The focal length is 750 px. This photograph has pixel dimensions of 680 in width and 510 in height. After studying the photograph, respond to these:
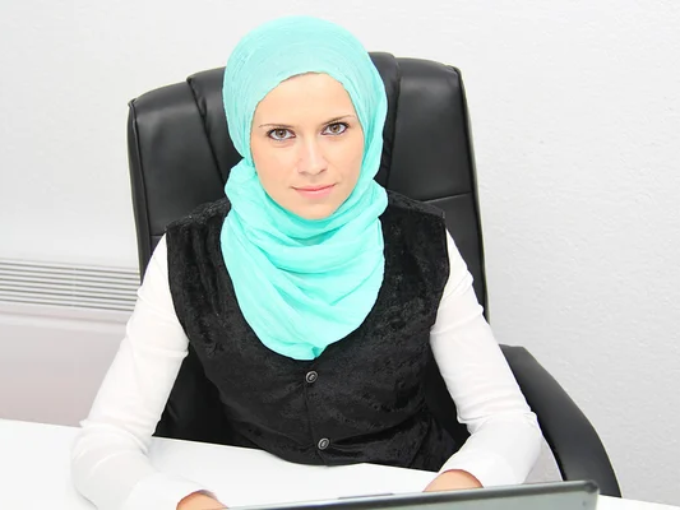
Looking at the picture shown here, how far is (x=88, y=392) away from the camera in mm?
1770

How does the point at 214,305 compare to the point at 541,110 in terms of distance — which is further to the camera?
the point at 541,110

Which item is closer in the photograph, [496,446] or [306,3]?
[496,446]

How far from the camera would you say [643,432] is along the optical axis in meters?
1.65

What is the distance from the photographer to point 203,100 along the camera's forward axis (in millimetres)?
1097

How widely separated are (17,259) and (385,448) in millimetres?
1027

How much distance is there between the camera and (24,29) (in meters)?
1.53

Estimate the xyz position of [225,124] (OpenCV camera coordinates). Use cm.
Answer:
(-17, -19, 110)

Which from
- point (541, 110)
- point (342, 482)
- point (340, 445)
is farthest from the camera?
point (541, 110)

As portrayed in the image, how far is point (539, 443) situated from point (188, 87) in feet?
2.30

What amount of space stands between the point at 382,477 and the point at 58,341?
1082 mm

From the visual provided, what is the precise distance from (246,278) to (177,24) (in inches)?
28.3

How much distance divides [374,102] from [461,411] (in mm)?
438

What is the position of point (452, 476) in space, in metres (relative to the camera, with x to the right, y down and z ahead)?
(0.13, 0.26, 0.87)

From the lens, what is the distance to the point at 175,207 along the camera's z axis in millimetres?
1094

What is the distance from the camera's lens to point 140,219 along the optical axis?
110cm

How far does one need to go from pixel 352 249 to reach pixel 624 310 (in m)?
0.81

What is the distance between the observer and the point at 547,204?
4.86 ft

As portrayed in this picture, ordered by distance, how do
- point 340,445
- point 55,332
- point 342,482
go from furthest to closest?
point 55,332
point 340,445
point 342,482

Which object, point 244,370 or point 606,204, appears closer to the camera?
point 244,370

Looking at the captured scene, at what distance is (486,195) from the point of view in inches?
59.1

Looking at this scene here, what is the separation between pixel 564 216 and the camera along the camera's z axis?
4.87ft

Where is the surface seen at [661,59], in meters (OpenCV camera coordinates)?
(0.57, -0.35, 1.35)
